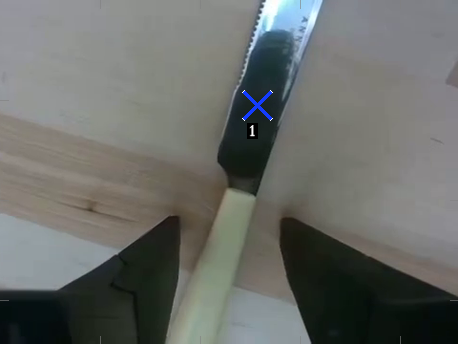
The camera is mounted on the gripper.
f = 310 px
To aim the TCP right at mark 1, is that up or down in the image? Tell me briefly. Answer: The answer is up.
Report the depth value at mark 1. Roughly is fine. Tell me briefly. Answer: Its depth is about 3 in.
